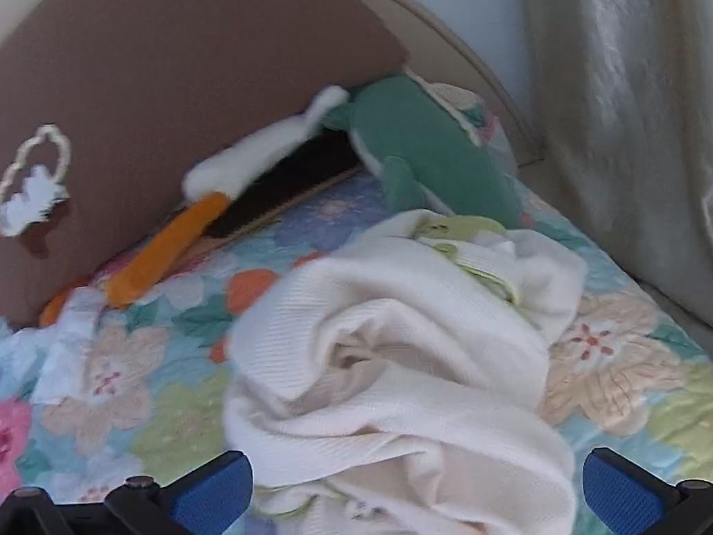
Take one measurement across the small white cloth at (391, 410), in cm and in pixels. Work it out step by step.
Physical size ≈ 17.1 cm
Edges: (226, 406), (536, 415)
Size in pixels = √((536 − 226)² + (415 − 406)²) = 310 px
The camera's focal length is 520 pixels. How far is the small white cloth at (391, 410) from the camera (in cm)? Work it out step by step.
Distance from the camera = focal length × physical size / size in pixels = 520 × 17.1 / 310 = 28.7 cm
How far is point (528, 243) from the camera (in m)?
0.390
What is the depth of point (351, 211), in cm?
55.6
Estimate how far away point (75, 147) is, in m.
0.472
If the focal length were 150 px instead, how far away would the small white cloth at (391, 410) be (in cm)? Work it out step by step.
Distance from the camera = focal length × physical size / size in pixels = 150 × 17.1 / 310 = 8.3 cm
